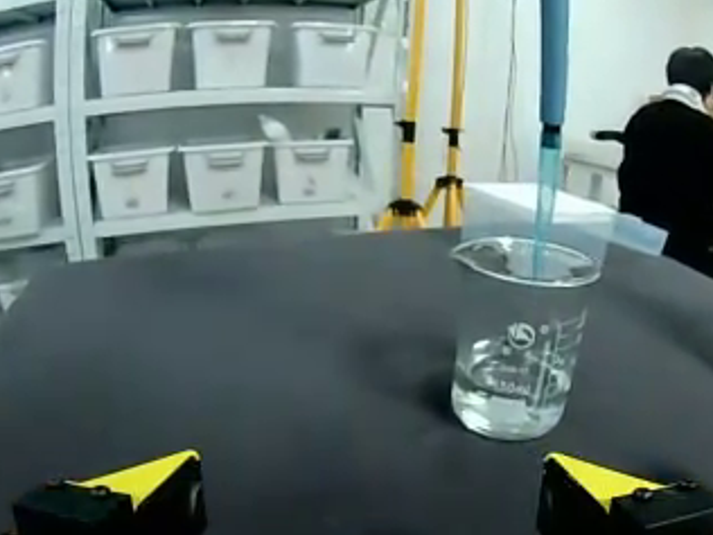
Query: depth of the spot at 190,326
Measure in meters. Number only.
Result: 0.310
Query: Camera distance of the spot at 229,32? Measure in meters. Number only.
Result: 1.399
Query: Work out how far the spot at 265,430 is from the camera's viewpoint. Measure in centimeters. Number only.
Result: 21.1
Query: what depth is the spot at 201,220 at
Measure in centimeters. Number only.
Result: 157.8
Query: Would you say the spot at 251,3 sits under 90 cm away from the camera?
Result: no
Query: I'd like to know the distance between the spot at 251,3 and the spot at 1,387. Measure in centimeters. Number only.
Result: 195.6
